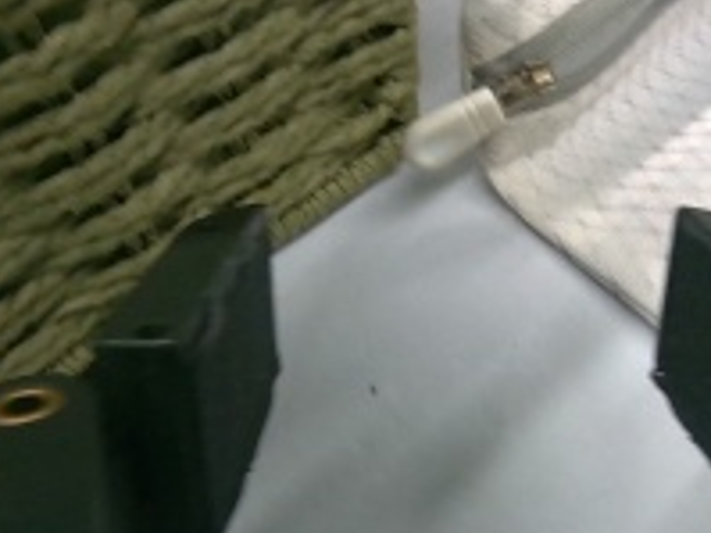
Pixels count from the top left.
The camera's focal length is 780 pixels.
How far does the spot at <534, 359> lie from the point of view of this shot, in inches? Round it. 5
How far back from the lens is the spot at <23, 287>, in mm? 120
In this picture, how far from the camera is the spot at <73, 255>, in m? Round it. 0.12
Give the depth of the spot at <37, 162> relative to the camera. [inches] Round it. 4
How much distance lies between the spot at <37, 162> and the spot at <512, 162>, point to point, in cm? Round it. 9
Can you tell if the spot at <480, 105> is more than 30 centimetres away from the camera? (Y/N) N.
